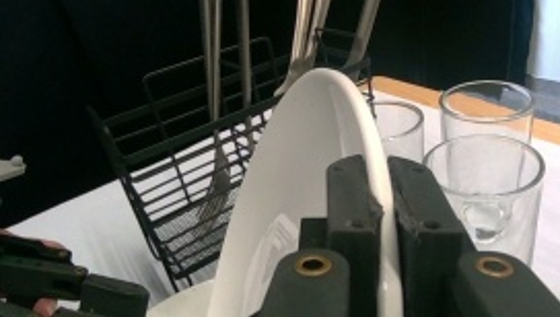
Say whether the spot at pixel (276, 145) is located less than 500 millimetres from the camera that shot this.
Yep
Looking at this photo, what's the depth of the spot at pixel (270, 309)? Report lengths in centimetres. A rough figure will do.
6 centimetres
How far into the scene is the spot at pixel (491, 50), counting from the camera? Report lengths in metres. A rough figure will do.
1.38 metres
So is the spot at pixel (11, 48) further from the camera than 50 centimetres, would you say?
Yep
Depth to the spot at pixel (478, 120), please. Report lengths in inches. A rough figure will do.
11 inches
